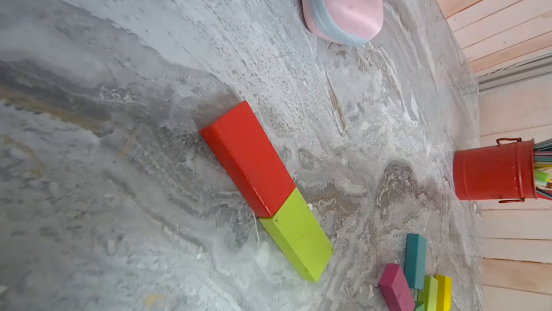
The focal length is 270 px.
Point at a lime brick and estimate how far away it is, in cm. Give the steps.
Pixel: (293, 227)
Endpoints: (282, 252), (320, 225)
Apparent span = √((320 - 282)² + (252 - 225)²) = 47 px
True span ≈ 3.2 cm
Distance = focal length · true span / apparent span = 270 · 3.2 / 47 = 18.4 cm
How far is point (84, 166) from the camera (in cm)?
11.1
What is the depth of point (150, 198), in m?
0.128
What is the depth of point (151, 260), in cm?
12.8
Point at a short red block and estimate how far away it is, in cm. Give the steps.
Pixel: (235, 137)
Endpoints: (222, 116), (282, 203)
Apparent span = √((282 - 222)² + (203 - 116)²) = 106 px
True span ≈ 5.9 cm
Distance = focal length · true span / apparent span = 270 · 5.9 / 106 = 15.0 cm
